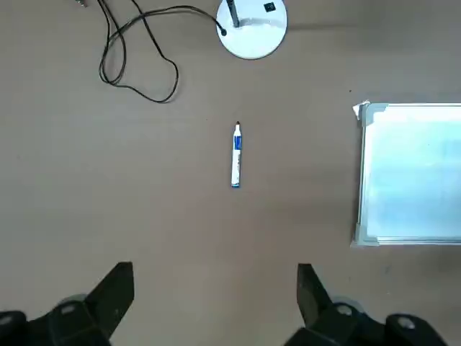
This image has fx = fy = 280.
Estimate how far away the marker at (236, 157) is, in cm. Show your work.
Physical size ≈ 13.8 cm
Edges: (235, 187), (238, 121)
Size in pixels = sqrt((238 - 235)^2 + (187 - 121)^2) = 66 px
Distance from the camera = focal length * physical size / size in pixels = 280 * 13.8 / 66 = 58.5 cm
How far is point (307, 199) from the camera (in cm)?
59.5
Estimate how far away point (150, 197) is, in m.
0.60
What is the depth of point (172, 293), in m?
0.63
